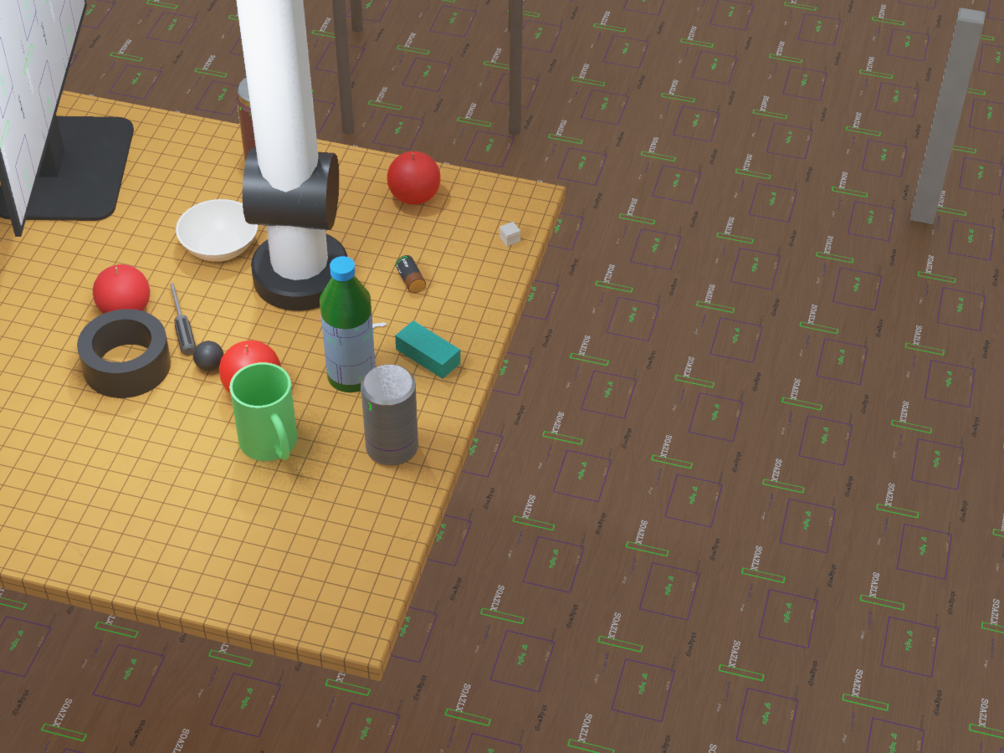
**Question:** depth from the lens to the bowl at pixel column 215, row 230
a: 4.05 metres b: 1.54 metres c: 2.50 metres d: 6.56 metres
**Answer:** c

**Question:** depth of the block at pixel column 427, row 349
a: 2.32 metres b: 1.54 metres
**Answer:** a

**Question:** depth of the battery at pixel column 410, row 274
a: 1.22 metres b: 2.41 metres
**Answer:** b

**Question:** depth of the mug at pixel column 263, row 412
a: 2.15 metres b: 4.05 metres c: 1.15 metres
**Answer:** a

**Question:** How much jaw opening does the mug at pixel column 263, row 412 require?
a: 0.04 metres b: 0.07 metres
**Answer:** b

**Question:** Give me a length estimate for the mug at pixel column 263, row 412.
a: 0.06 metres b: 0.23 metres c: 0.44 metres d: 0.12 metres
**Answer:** d

